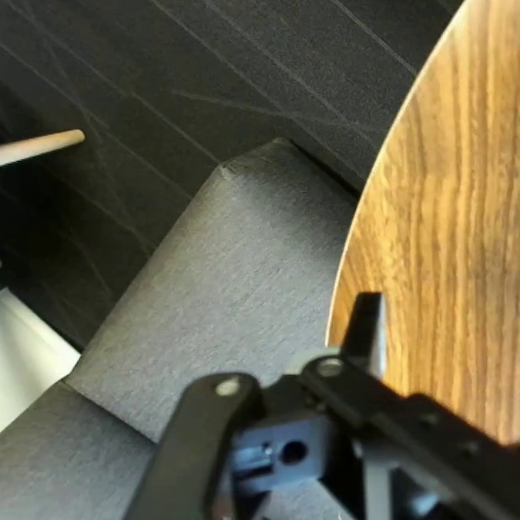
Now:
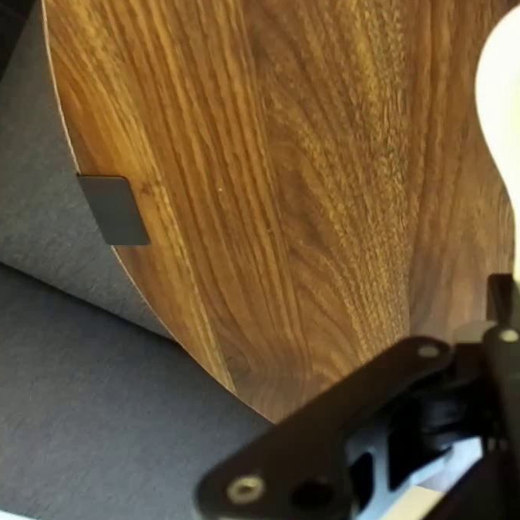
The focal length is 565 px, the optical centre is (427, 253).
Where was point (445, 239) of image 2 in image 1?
out of view
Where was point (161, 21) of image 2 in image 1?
[462, 256]
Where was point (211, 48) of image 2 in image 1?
[507, 283]
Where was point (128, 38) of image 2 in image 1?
[423, 269]
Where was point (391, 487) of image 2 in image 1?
on the gripper
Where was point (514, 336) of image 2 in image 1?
on the gripper
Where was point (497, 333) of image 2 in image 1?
on the gripper
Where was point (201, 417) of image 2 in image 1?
out of view
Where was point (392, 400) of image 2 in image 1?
on the gripper
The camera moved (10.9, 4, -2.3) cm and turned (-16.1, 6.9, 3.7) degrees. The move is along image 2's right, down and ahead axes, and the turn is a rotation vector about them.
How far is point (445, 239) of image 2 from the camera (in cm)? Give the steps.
Same point in image 1: out of view, so can't triangulate
Depth by eye ≈ 35.8 cm
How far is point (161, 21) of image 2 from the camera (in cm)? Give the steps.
Same point in image 1: (462, 256)
Lens distortion: small
Corrected for the turn = (462, 256) rotated by (16.1, -6.9, -3.7) degrees = (388, 93)
Disparity in x = 388 − 161 = 227 px
Pixels from centre = 388 − 427 = -39 px
Depth = (focal length × move right − pixels from centre × move ahead) ÷ disparity = (565 × 10.9 − (-39) × (-2.3)) ÷ 227 = (6158.5 − 89.7) ÷ 227 = 6068.8 ÷ 227 = 26.7 cm
